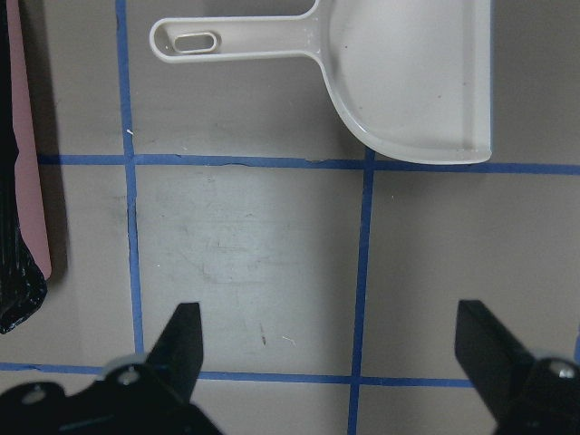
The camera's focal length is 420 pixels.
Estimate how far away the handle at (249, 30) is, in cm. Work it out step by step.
Physical size ≈ 14.7 cm
Opposite edges: (149, 35), (319, 28)
Size in pixels = √((319 − 149)² + (35 − 28)²) = 170 px
Depth = focal length × physical size ÷ size in pixels = 420 × 14.7 ÷ 170 = 36.3 cm
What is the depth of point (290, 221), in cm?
43.4
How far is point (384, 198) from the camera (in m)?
0.427
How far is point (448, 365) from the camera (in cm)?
46.1
